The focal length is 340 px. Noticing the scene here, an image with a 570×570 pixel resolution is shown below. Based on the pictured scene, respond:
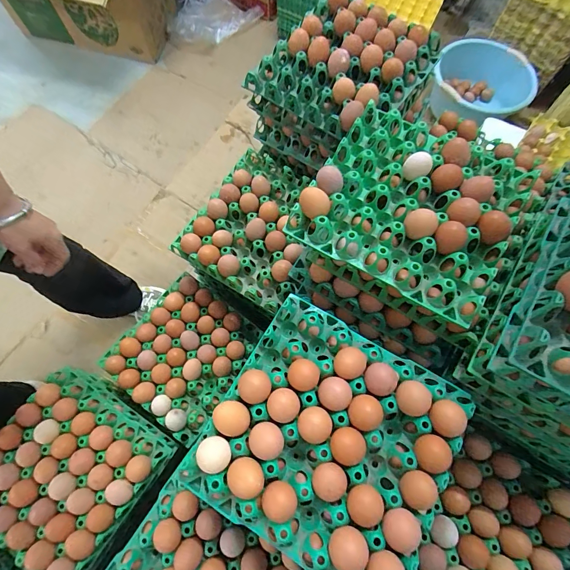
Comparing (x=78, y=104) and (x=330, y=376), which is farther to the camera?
(x=78, y=104)

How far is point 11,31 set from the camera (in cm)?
133.7

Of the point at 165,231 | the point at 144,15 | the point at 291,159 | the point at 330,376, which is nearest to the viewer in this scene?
the point at 330,376

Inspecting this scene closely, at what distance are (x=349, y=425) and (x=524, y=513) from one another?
33.2 centimetres

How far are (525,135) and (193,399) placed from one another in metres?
1.144

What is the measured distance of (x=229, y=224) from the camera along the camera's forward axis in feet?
2.302

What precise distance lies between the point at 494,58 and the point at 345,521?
4.722 ft

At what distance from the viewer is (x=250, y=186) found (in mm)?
705

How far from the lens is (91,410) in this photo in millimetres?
639

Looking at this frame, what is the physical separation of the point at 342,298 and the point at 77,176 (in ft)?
3.924

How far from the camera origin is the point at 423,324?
484mm

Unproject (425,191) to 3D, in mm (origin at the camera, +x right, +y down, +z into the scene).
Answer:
(211, -140, 503)

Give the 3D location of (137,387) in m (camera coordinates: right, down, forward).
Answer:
(-0.305, 0.212, 0.695)

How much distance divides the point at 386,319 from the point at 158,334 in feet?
1.606

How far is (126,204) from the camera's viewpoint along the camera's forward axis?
3.839 ft

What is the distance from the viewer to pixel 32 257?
17.16 inches

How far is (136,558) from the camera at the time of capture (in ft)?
1.735

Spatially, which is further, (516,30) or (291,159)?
(516,30)

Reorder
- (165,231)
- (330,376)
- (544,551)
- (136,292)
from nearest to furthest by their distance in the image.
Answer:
1. (330,376)
2. (544,551)
3. (136,292)
4. (165,231)

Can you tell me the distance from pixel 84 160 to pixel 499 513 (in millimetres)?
1529

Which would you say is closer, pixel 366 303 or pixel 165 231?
pixel 366 303

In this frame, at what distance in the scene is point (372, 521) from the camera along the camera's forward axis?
0.376m

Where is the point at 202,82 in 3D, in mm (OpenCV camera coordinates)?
(-329, -808, 1345)
